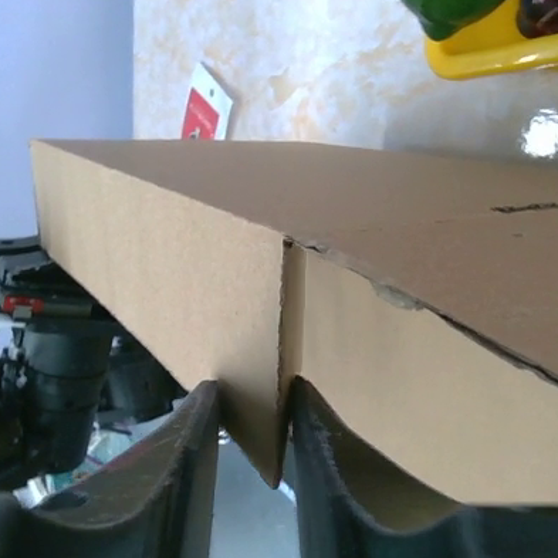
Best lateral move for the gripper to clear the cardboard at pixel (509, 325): left.
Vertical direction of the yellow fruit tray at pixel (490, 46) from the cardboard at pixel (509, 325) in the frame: up
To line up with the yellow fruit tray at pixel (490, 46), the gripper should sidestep right.
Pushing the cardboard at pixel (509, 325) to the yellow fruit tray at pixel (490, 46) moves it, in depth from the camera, farther
